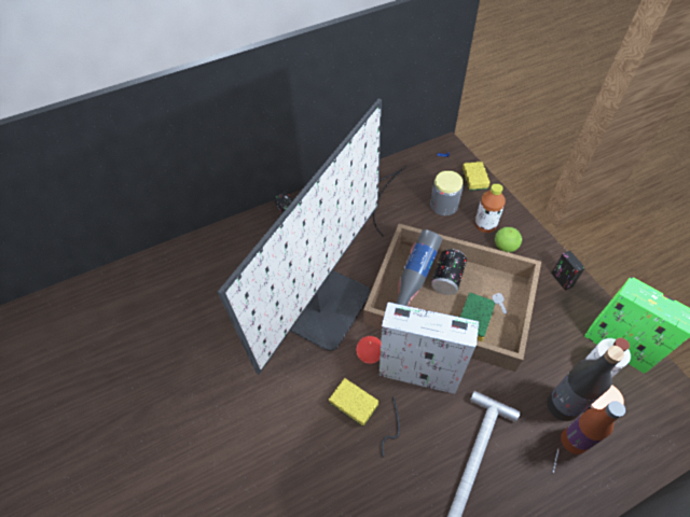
What is the direct line distance between the bottle @ (418,265) and the jar @ (446,193)? Measure in feet. Roughly is fine.
Answer: 1 ft
The bottle @ (418,265) closer than 10 ft to the lens?
(1) Yes (2) No
Answer: 1
Which one is deeper in the image, the jar @ (446,193) or point (421,355)?
(1) the jar @ (446,193) (2) point (421,355)
Answer: 1
How far is the sponge @ (475,176) from me, looking through this camera?
(1) 12 ft (2) 5 ft (3) 8 ft (4) 3 ft
Answer: 2
The sponge @ (475,176) and point (106,251): distance?
(1) 4 ft (2) 3 ft
Answer: 1
Depth to point (235,432), please.
(1) 4 ft (2) 6 ft
Answer: 1
Work out how far point (374,276) is from the camera's viewpoint.
(1) 35 ft (2) 5 ft (3) 18 ft (4) 9 ft
Answer: 2
is point (106,251) closer than 2 ft to the camera
(1) No (2) Yes
Answer: 1
